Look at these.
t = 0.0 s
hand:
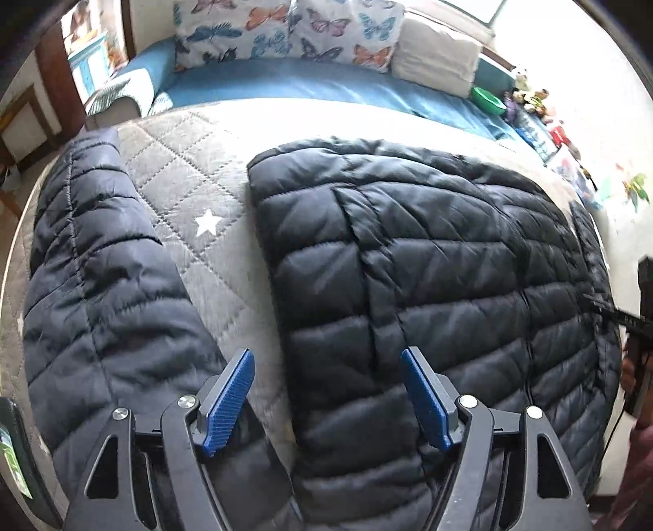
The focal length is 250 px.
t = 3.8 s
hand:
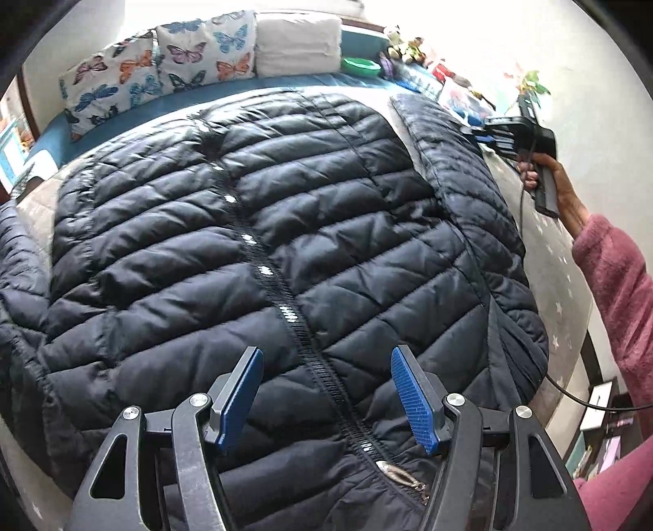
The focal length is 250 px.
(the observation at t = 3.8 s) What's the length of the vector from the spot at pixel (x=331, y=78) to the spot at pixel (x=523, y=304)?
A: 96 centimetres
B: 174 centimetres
B
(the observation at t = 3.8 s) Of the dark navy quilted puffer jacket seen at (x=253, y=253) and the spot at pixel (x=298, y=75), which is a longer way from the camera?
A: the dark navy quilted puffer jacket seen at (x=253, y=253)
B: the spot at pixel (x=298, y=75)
B
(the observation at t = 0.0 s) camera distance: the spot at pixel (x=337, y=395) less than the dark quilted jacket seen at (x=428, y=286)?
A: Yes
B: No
A
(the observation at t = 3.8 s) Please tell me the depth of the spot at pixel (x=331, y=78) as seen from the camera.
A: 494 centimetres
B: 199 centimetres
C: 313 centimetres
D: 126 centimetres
D
